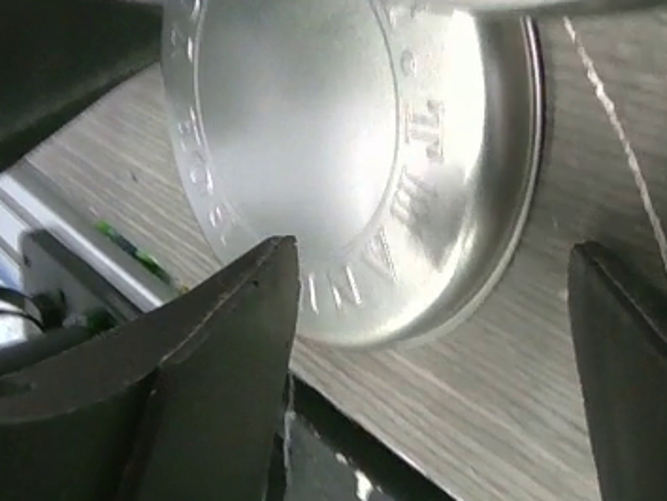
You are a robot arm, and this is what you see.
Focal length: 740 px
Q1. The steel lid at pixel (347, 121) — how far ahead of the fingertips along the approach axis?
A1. It's 3.8 cm.

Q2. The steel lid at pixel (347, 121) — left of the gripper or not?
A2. yes

